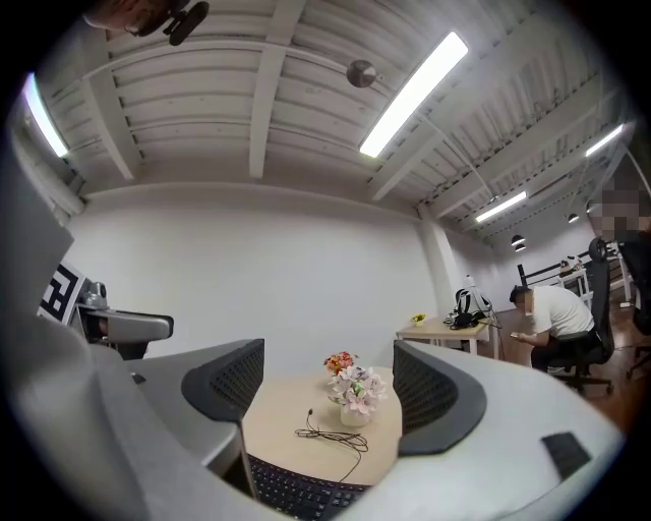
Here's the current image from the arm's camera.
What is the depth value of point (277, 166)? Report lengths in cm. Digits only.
169.9
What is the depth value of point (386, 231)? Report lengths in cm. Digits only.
228.0
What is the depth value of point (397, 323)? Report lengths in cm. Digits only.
188.4
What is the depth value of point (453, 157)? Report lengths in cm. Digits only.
165.9
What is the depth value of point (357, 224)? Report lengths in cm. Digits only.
206.9
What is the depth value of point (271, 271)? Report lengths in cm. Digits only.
144.2
